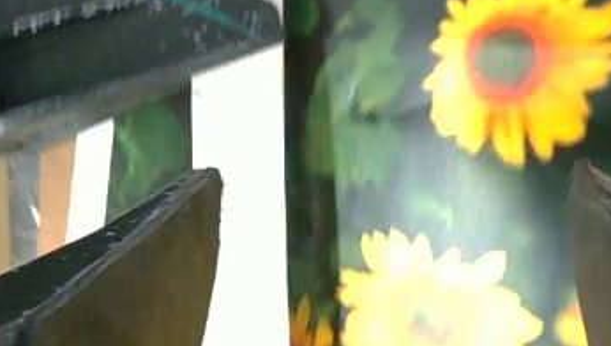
(1) Is the spot at (x=78, y=23) nearer the camera than the spot at (x=45, y=237) is? Answer yes or no.
Solution: Yes
(2) What's the camera depth reading for the spot at (x=555, y=106)?
Solution: Somewhere near 18.5cm.
(3) Compare the spot at (x=106, y=345) with the spot at (x=359, y=320): which one is closer to the camera?
Solution: The nearer one is the spot at (x=106, y=345).
(4) how far is the spot at (x=78, y=23) from the spot at (x=359, y=320) in real life
Solution: It's about 11.3cm.
(5) Report the point-to-point distance between the spot at (x=45, y=237) and the spot at (x=195, y=27).
Solution: Somewhere around 13.4cm.
